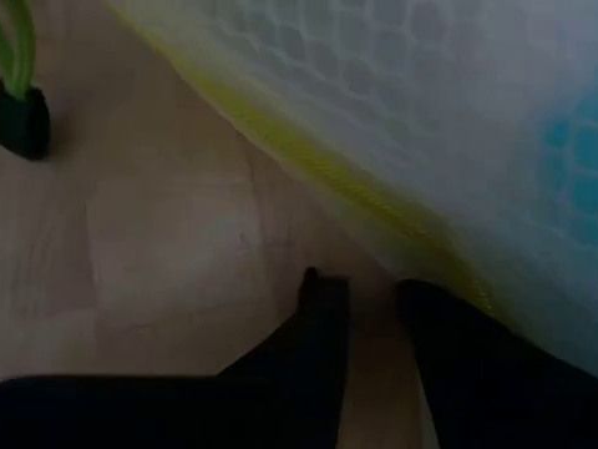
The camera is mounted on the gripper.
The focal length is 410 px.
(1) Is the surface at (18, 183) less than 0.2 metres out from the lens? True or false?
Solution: true
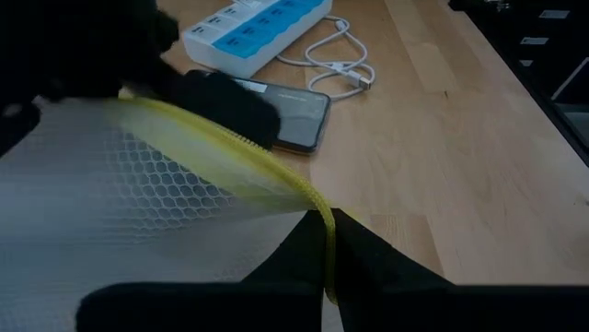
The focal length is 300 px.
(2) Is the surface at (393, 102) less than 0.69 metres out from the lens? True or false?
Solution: true
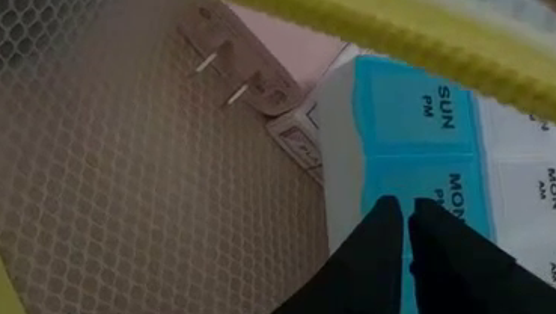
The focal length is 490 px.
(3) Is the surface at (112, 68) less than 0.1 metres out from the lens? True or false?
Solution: false
